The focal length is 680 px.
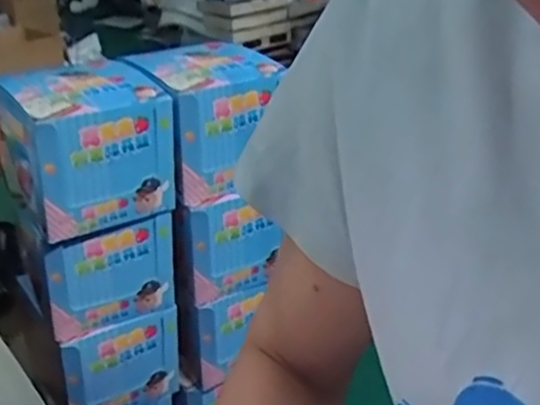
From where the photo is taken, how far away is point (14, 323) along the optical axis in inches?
45.78

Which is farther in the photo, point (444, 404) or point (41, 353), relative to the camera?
point (41, 353)

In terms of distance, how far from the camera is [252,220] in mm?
825

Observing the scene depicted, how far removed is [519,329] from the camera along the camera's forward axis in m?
0.245

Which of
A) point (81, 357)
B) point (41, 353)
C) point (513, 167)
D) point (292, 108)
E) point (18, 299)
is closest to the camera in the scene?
point (513, 167)

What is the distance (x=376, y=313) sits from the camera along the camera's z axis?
0.291 m

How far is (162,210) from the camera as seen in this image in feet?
2.503

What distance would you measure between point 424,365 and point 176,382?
0.660 meters

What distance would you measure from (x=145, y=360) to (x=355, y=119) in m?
0.626

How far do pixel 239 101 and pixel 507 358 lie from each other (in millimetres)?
560

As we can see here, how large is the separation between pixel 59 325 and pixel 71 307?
0.081 ft

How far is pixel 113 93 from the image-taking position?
719mm

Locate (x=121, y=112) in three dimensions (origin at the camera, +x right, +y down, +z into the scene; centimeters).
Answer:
(-15.2, -9.2, 69.1)

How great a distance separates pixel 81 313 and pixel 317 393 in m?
0.431

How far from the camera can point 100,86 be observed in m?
0.733

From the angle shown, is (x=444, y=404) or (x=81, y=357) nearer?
(x=444, y=404)

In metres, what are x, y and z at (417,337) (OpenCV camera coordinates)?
(0.057, 0.052, 0.268)

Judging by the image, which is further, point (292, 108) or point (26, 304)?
point (26, 304)

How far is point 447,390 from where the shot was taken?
0.259 metres

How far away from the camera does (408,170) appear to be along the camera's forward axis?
263 mm

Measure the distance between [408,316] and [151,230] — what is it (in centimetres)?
52.9

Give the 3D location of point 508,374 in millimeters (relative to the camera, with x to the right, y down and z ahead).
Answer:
(85, 61, 248)

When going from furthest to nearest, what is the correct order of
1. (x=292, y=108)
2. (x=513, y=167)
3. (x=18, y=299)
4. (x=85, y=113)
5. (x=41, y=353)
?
1. (x=18, y=299)
2. (x=41, y=353)
3. (x=85, y=113)
4. (x=292, y=108)
5. (x=513, y=167)
